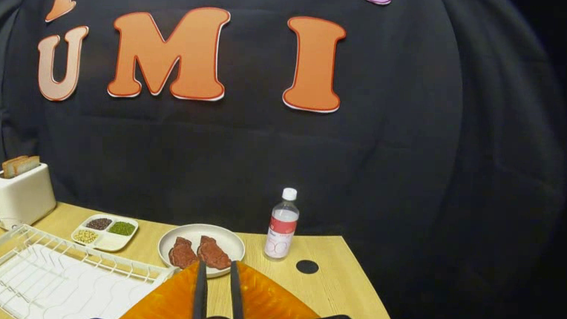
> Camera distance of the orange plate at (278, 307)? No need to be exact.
9 centimetres.
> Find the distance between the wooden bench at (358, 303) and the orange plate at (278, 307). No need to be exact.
44 centimetres.
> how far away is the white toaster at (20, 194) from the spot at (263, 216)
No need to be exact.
68 centimetres.
